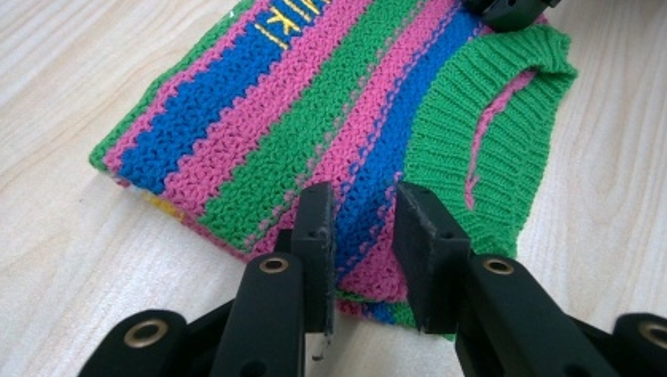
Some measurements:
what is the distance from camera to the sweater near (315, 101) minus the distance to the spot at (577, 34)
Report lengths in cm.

About -5.9 cm

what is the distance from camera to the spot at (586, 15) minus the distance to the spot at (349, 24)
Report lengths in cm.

About 4.8 cm

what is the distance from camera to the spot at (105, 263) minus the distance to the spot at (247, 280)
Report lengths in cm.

About 5.0 cm

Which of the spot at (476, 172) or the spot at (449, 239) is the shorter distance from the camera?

The spot at (449, 239)

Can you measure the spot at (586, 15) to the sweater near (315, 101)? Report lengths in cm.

About 15.7 cm

